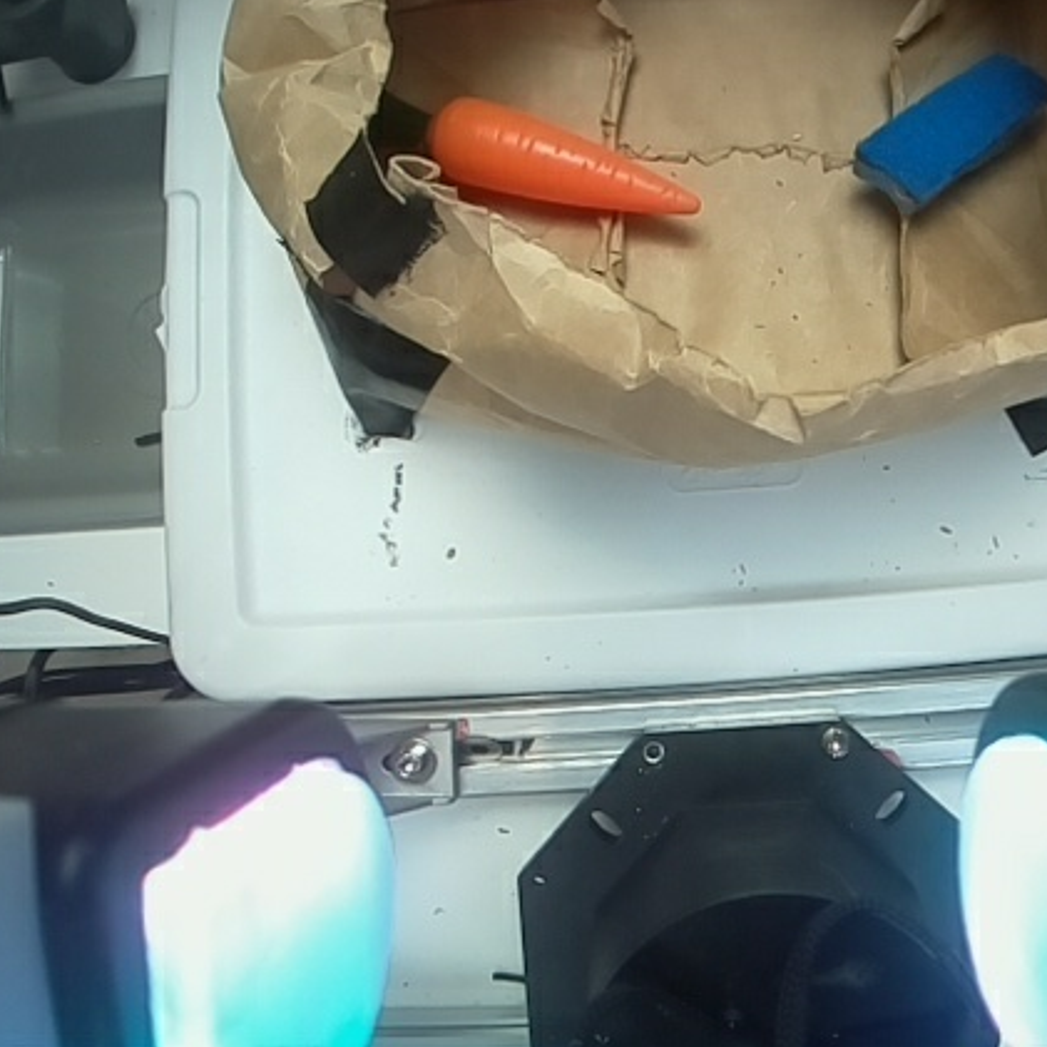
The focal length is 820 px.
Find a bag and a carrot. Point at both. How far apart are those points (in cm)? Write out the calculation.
Bag: pixel (717, 16), depth: about 30.7 cm
Carrot: pixel (491, 147), depth: about 28.0 cm
Offset across the image: about 10.2 cm
Depth offset = 30.7 - 28.0 = 2.7 cm
Total distance = sqrt(offset across the image^2 + depth offset^2) = sqrt(10.2^2 + 2.7^2) = 10.6 cm
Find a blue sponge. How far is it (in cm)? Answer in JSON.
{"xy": [971, 118], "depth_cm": 27.6}
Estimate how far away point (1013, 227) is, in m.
0.295
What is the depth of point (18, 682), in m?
0.330
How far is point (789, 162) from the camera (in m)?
0.303
